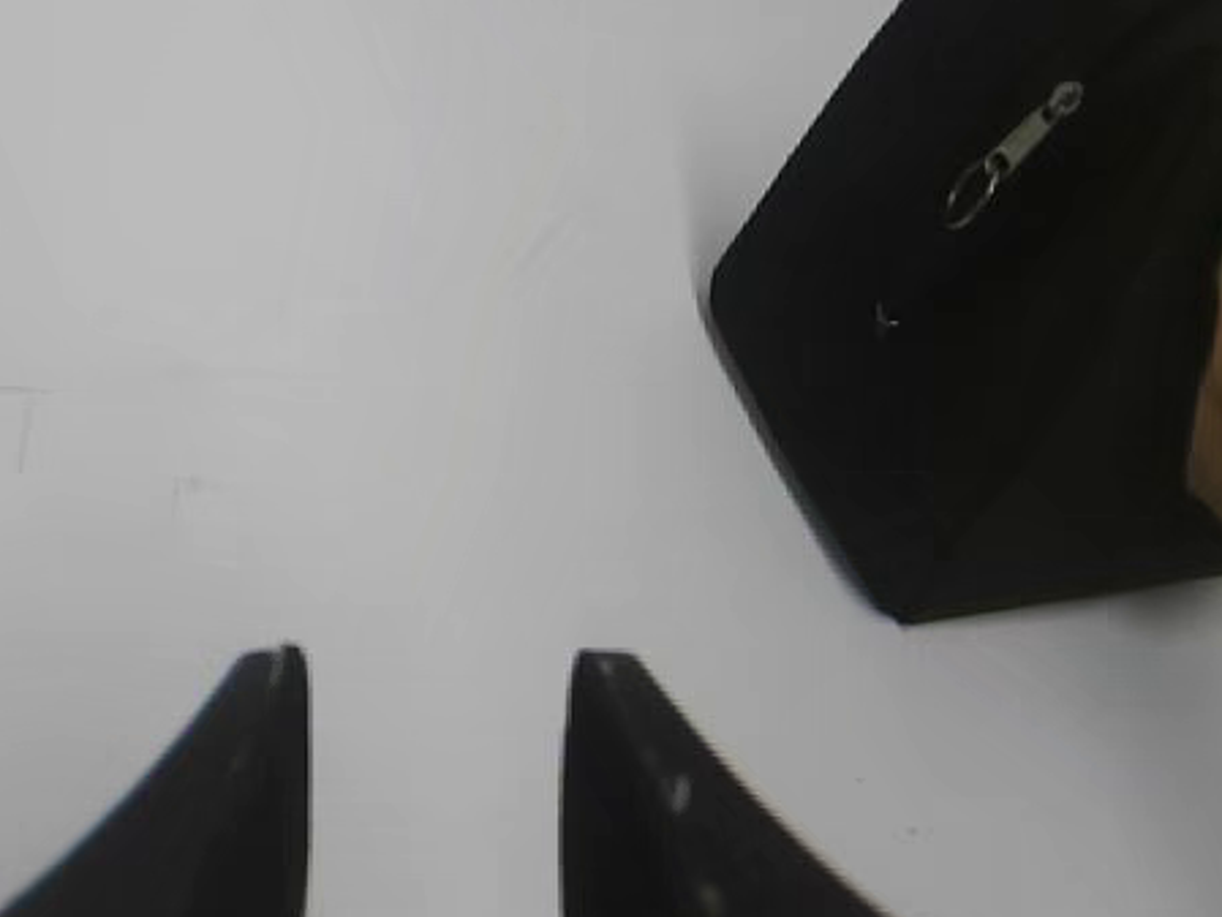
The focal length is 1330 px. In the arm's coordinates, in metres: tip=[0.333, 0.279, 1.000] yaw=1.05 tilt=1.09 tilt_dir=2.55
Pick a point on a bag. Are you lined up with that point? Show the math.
Bag: pixel (1013, 295)
Going straight down, the gripper lands: below the image
Error right in the image ~ 0.170 m
Error up in the image ~ 0.200 m
Image right, in the arm's axes = (cos(yaw), sin(yaw)) = (cos(1.05), sin(1.05)) = (0.498, 0.867)
Image up, in the arm's axes = (-sin(yaw), cos(yaw)) = (-0.867, 0.498)
Move = error right * image right + error up * image up = 0.170 * (0.498, 0.867) + 0.200 * (-0.867, 0.498) = (-0.089, 0.247) m
New position = tip + move = (0.333, 0.279) + (-0.089, 0.247) = (0.244, 0.526) m
Length of the move = sqrt((-0.089)**2 + 0.247**2) = 0.263 m
Lined up (within 0.02 m)? 0.263 >= 0.02, so no
